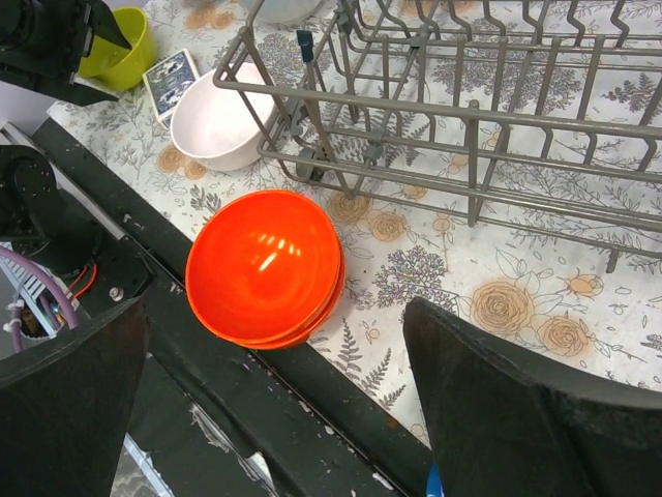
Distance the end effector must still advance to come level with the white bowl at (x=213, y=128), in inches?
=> 12.5 inches.
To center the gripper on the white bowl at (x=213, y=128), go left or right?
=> Left.
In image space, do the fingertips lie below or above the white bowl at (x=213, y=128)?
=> Below.
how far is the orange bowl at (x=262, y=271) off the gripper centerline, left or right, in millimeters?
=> Left: 11 millimeters.
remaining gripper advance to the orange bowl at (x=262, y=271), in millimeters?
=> 124 millimeters.
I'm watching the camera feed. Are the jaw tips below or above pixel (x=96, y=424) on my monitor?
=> Above.
